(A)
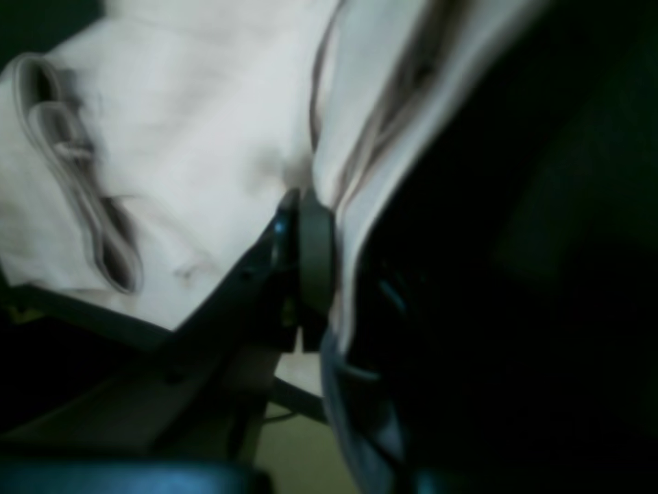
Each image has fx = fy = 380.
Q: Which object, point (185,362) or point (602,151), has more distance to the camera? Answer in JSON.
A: {"estimate": "point (602,151)"}
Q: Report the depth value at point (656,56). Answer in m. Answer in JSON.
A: {"estimate_m": 0.101}
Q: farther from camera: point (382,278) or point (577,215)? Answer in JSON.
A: {"estimate": "point (577,215)"}
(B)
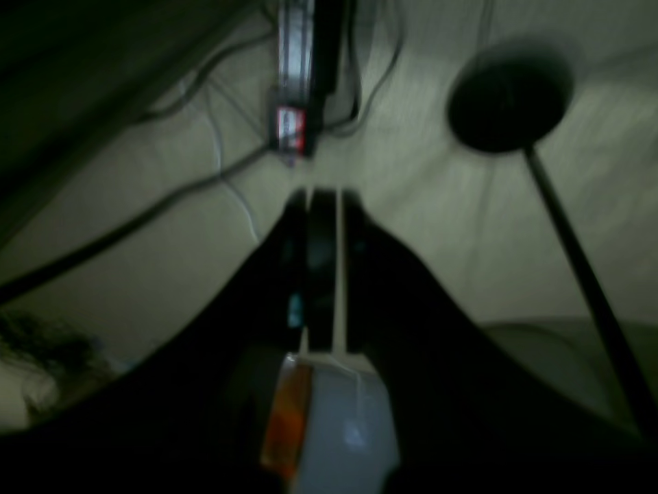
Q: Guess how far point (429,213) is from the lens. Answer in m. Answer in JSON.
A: {"estimate_m": 0.406}
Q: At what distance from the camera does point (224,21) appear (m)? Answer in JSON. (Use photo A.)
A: {"estimate_m": 0.160}
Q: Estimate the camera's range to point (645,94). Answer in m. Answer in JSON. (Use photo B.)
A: {"estimate_m": 0.302}
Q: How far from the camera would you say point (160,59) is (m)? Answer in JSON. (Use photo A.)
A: {"estimate_m": 0.182}
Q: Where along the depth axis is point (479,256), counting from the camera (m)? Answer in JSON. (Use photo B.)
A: {"estimate_m": 0.436}
